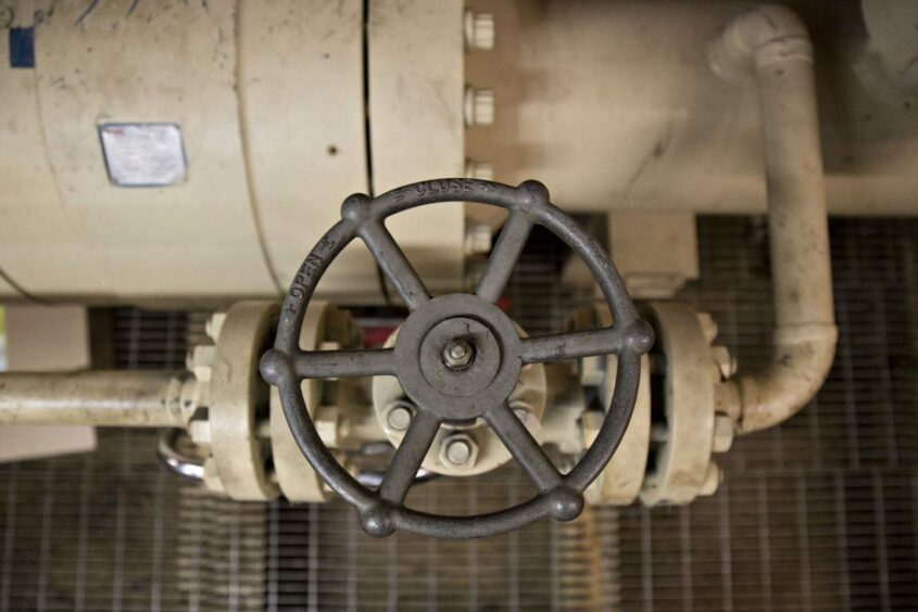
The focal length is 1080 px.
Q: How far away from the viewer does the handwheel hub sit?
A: Looks like 0.689 m.
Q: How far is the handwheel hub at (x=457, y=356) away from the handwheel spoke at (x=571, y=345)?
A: Somewhere around 0.077 m.
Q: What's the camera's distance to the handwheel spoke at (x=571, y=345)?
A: Approximately 0.706 m.
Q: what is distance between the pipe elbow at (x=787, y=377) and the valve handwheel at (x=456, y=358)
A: Around 0.337 m, point to point.
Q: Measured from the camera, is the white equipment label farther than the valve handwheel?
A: Yes
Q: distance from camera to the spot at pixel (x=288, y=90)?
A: Around 0.876 m.
